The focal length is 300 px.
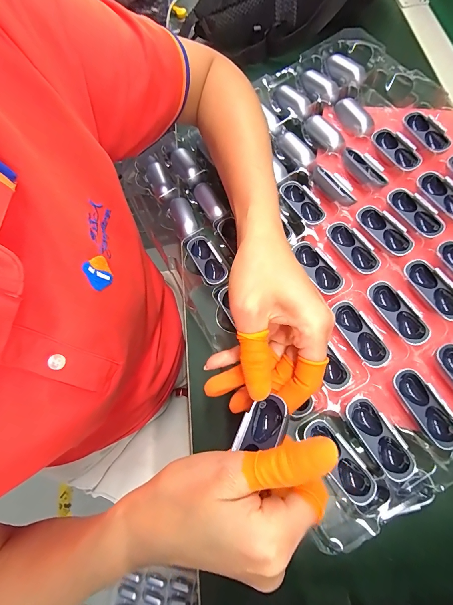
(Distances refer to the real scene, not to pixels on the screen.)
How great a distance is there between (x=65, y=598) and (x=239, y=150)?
0.362 meters

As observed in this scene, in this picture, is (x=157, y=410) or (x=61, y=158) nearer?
(x=61, y=158)

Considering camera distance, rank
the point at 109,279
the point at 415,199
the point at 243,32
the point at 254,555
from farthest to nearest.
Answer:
the point at 243,32 → the point at 415,199 → the point at 109,279 → the point at 254,555

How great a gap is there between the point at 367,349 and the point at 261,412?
0.117m

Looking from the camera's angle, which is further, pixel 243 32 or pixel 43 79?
pixel 243 32

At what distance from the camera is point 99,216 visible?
0.234 m

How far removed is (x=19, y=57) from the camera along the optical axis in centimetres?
16.4

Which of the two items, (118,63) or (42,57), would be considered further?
(118,63)

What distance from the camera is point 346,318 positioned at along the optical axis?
0.851 feet

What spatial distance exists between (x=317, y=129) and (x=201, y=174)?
0.140 metres

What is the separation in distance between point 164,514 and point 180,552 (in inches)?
0.77

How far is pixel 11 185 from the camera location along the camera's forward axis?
0.163m

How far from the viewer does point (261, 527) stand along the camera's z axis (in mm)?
137

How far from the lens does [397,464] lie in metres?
0.219

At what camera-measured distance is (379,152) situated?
313 millimetres

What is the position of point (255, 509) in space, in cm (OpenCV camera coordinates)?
(1.4, 10.0, 14.3)

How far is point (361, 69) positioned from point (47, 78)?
1.143ft

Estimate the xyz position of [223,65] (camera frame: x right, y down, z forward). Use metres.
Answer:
(-0.002, -0.225, 0.280)

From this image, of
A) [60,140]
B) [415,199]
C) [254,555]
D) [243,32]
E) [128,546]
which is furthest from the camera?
[243,32]

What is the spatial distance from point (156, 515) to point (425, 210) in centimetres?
32.7

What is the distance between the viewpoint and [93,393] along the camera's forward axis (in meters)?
0.240

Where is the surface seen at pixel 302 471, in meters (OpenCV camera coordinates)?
(0.036, 0.080, 0.140)

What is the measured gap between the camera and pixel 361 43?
1.159 ft
